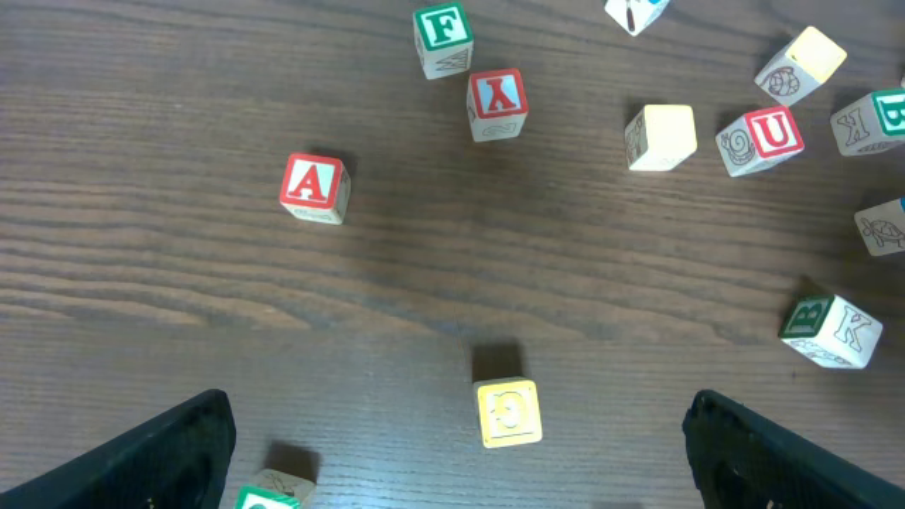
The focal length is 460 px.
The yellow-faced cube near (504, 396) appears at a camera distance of 232 millimeters.
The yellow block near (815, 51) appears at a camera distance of 283 millimeters.
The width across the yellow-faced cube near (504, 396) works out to 30 millimeters.
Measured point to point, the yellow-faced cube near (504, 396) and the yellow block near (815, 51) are 286 millimeters apart.
